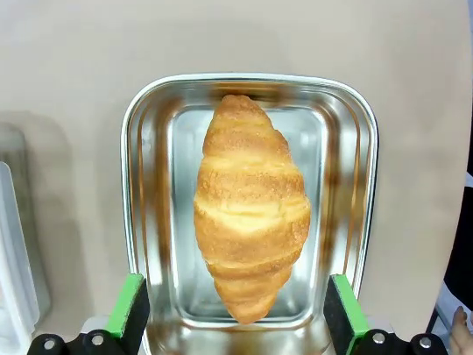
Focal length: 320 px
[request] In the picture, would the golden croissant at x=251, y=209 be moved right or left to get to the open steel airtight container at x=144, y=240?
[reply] left
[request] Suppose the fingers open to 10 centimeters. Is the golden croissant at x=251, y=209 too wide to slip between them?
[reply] No
